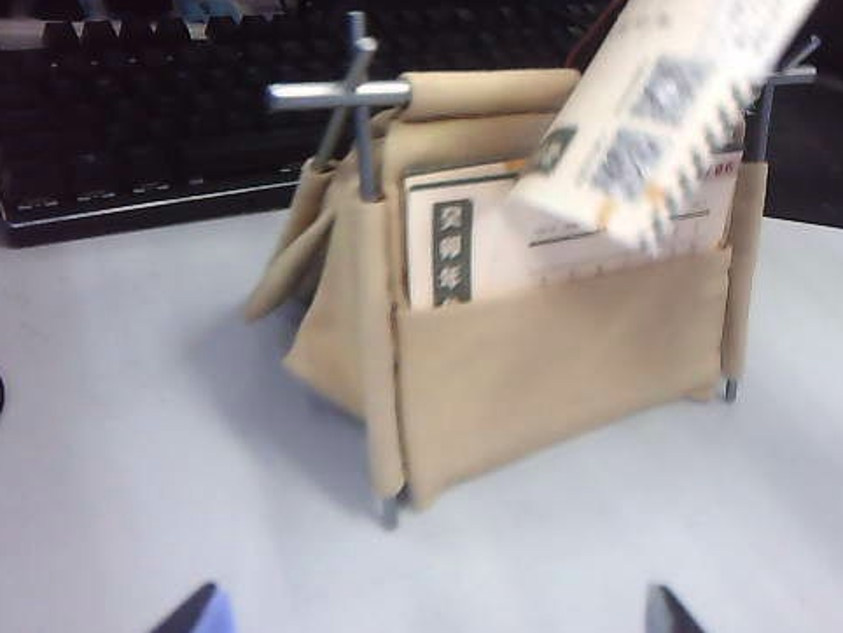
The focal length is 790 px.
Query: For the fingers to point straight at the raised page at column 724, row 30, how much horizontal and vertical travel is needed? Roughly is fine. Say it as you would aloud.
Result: Right: seven centimetres, then up: three centimetres
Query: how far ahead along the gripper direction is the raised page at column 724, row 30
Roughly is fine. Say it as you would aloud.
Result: Sixteen centimetres
